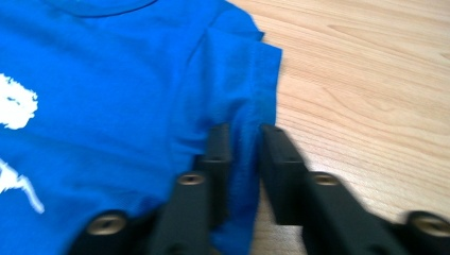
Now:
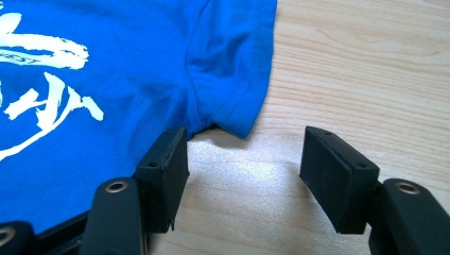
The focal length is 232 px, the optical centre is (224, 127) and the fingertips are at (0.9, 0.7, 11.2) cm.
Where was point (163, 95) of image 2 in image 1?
[130, 185]
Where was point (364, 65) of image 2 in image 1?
[377, 144]
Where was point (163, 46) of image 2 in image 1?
[138, 104]
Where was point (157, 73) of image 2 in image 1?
[126, 146]
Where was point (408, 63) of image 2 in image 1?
[428, 144]
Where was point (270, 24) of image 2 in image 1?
[272, 84]
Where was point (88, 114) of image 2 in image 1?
[26, 199]
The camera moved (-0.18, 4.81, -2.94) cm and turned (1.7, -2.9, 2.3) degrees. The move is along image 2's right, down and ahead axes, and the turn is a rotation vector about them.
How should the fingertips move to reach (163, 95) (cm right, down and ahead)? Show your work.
Match in image 1: (130, 185)
Lens distortion: small
Corrected for the turn = (130, 185) rotated by (-1.7, 2.9, -2.3) degrees = (145, 195)
Parallax in y = 195 - 95 = 100 px
Pixels from centre = 195 - 127 = 68 px
Depth = (focal length * move down - pixels from centre * move ahead) / parallax = (232 * 4.81 - 68 * (-2.94)) / 100 = (1115.92 - (-199.92)) / 100 = 1315.84 / 100 = 13.2 cm
Right of the camera = (x - centre x) * depth / focal length = (163 - 224) * 13.2 / 232 = -3.5 cm
Down from the camera = (y - centre y) * depth / focal length = (95 - 127) * 13.2 / 232 = -1.8 cm
Offset = (right, down, depth) - fingertips = (-3.5, -1.8, 13.2) - (0.9, 0.7, 11.2) = (-4.4, -2.5, 2.0) cm
If I closed now, would that point be between the fingertips? no
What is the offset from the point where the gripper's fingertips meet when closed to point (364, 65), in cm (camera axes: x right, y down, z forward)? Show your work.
Match in image 1: (377, 144)
Lens distortion: small
Corrected for the turn = (377, 144) rotated by (-1.7, 2.9, -2.3) degrees = (396, 145)
Parallax in y = 145 - 65 = 80 px
Pixels from centre = 145 - 127 = 18 px
Depth = (focal length * move down - pixels from centre * move ahead) / parallax = (232 * 4.81 - 18 * (-2.94)) / 80 = (1115.92 - (-52.92)) / 80 = 1168.84 / 80 = 14.6 cm
Right of the camera = (x - centre x) * depth / focal length = (364 - 224) * 14.6 / 232 = 8.8 cm
Down from the camera = (y - centre y) * depth / focal length = (65 - 127) * 14.6 / 232 = -3.9 cm
Offset = (right, down, depth) - fingertips = (8.8, -3.9, 14.6) - (0.9, 0.7, 11.2) = (7.9, -4.6, 3.4) cm
If I closed now, would that point be between the fingertips? no
